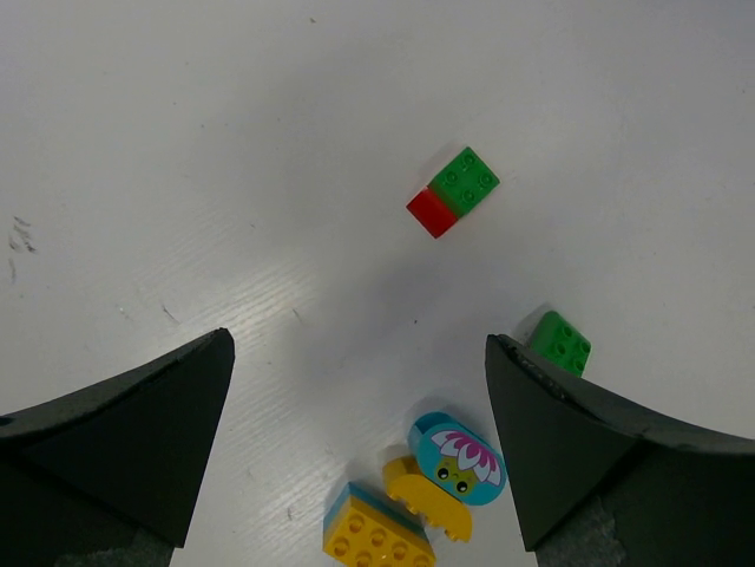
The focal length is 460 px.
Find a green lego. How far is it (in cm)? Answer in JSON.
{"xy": [560, 343], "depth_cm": 29.5}
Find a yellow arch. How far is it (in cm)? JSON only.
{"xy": [427, 500], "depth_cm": 28.8}
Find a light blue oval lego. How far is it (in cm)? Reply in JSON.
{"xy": [457, 457], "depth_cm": 29.1}
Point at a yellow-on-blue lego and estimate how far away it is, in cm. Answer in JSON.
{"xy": [378, 539], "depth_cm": 27.7}
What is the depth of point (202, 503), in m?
0.304
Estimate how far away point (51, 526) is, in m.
0.070
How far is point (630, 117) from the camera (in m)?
0.345
